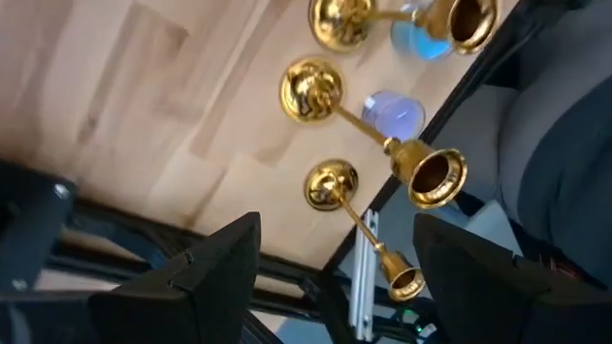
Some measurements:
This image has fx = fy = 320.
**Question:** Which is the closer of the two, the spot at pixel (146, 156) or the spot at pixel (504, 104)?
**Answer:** spot at pixel (146, 156)

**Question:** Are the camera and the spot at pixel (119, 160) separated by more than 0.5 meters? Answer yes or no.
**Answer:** no

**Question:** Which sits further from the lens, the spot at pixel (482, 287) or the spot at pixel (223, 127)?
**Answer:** spot at pixel (223, 127)

